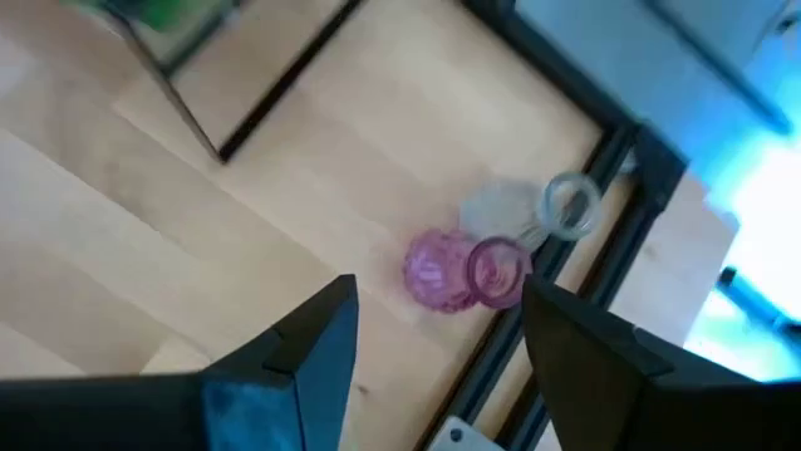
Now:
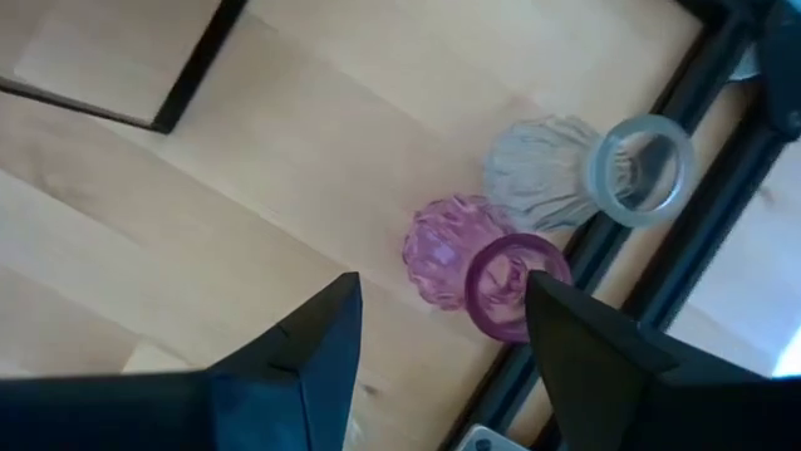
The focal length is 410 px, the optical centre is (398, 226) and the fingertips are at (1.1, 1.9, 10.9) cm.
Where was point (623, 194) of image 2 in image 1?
[563, 220]
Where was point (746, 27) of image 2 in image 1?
[627, 136]
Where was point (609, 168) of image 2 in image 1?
[553, 203]
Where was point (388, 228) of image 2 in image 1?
[386, 251]
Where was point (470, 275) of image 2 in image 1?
[468, 263]
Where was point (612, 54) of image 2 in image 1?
[545, 143]
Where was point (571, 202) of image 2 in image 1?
[528, 229]
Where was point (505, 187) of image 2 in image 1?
[478, 220]
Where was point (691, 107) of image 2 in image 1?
[599, 179]
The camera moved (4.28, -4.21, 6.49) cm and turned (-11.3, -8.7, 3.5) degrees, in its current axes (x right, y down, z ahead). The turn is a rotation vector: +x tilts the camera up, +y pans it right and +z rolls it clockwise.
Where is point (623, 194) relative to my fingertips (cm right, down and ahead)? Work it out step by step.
In image 1: (563, 220)
Lens distortion: small
With the camera's turn undone = (563, 220) rotated by (11.3, 8.7, -3.5) degrees = (643, 121)
Shift in y = 121 − 194 = -73 px
Pixels from centre = 121 − 226 = -105 px
Depth = (focal length × move down − pixels from centre × move ahead) ÷ shift = (410 × (-4.21) − (-105) × 6.49) ÷ (-73) = (-1726.1 − (-681.45)) ÷ (-73) = -1044.65 ÷ (-73) = 14.3 cm
Right of the camera = (x − centre x) × depth ÷ focal length = (623 − 398) × 14.3 ÷ 410 = 7.8 cm
Down from the camera = (y − centre y) × depth ÷ focal length = (194 − 226) × 14.3 ÷ 410 = -1.1 cm
Offset = (right, down, depth) − fingertips = (7.8, -1.1, 14.3) − (1.1, 1.9, 10.9) = (6.7, -3.0, 3.4) cm
Is that point where the fingertips would close? no
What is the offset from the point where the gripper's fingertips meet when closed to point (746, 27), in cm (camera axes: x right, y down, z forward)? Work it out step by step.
In image 1: (627, 136)
Lens distortion: small
With the camera's turn undone = (627, 136) rotated by (11.3, 8.7, -3.5) degrees = (729, 11)
Shift in x = 729 − 746 = -17 px
Pixels from centre = 729 − 398 = 331 px
Depth = (focal length × move right − pixels from centre × move ahead) ÷ shift = (410 × 4.28 − 331 × 6.49) ÷ (-17) = (1754.8 − 2148.19) ÷ (-17) = -393.39 ÷ (-17) = 23.1 cm
Right of the camera ≈ 19.9 cm
Down from the camera ≈ -11.4 cm
Offset = (right, down, depth) − fingertips = (19.9, -11.4, 23.1) − (1.1, 1.9, 10.9) = (18.8, -13.3, 12.2) cm
Is that point where the fingertips would close? no
